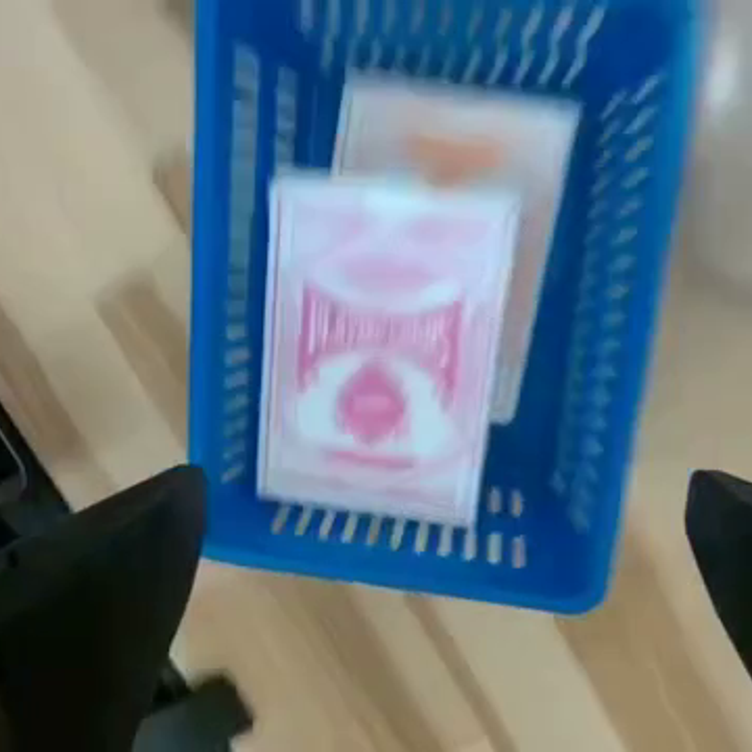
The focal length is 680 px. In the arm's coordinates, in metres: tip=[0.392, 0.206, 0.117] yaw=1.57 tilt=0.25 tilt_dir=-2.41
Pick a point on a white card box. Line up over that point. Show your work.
White card box: at (387, 366)
Spot straight below the gripper: (474, 402)
Gap right in the picture ≈ -0.023 m
Gap up in the picture ≈ 0.009 m
Picture right, in the arm's axes = (cos(yaw), sin(yaw)) = (cos(1.57), sin(1.57)) = (0.001, 1.000)
Picture up, in the arm's axes = (-sin(yaw), cos(yaw)) = (-1.000, 0.001)
Move = gap right × picture right + gap up × picture up = -0.023 × (0.001, 1.000) + 0.009 × (-1.000, 0.001) = (-0.009, -0.023) m
New position = tip + move = (0.392, 0.206) + (-0.009, -0.023) = (0.383, 0.183) m
Distance to move = √((-0.009)² + (-0.023)²) = 0.025 m
Already lined up (within 0.02 m)? 0.025 ≥ 0.02, so no
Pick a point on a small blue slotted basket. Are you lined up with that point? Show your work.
Small blue slotted basket: at (625, 314)
Spot straight below the gripper: (474, 402)
Gap right in the picture ≈ 0.036 m
Gap up in the picture ≈ 0.025 m
Picture right, in the arm's axes = (cos(yaw), sin(yaw)) = (cos(1.57), sin(1.57)) = (0.001, 1.000)
Picture up, in the arm's axes = (-sin(yaw), cos(yaw)) = (-1.000, 0.001)
Move = gap right × picture right + gap up × picture up = 0.036 × (0.001, 1.000) + 0.025 × (-1.000, 0.001) = (-0.025, 0.036) m
New position = tip + move = (0.392, 0.206) + (-0.025, 0.036) = (0.367, 0.242) m
Distance to move = √((-0.025)² + 0.036²) = 0.044 m
Lined up (within 0.02 m)? 0.044 ≥ 0.02, so no
